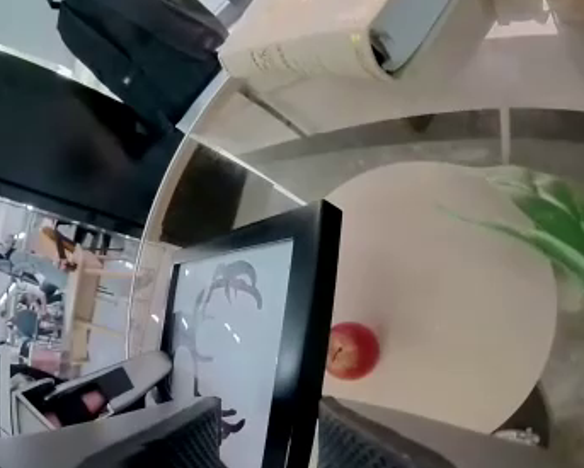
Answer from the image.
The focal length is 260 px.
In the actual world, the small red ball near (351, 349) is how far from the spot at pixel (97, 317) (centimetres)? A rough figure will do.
~162 cm
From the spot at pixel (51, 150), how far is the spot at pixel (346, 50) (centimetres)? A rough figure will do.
~83 cm
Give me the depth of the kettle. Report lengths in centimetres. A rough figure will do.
not found
